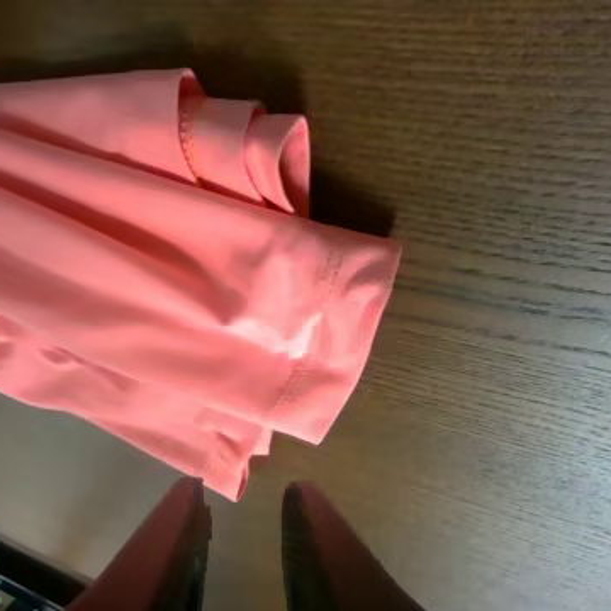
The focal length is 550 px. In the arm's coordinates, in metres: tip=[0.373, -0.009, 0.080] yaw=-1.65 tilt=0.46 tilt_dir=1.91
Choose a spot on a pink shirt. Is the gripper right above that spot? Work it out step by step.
Pink shirt: pixel (50, 228)
Going straight down, the gripper lands at: (350, 300)
Error right in the picture ≈ -0.095 m
Error up in the picture ≈ 0.004 m
Picture right, in the arm's axes = (cos(yaw), sin(yaw)) = (cos(-1.65), sin(-1.65)) = (-0.079, -0.997)
Picture up, in the arm's axes = (-sin(yaw), cos(yaw)) = (0.997, -0.079)
Move = error right * picture right + error up * picture up = -0.095 * (-0.079, -0.997) + 0.004 * (0.997, -0.079) = (0.011, 0.094) m
Target = tip + move = (0.373, -0.009) + (0.011, 0.094) = (0.384, 0.085) m
Length of the move = sqrt(0.011^2 + 0.094^2) = 0.095 m
Lined up (within 0.02 m)? 0.095 >= 0.02, so no
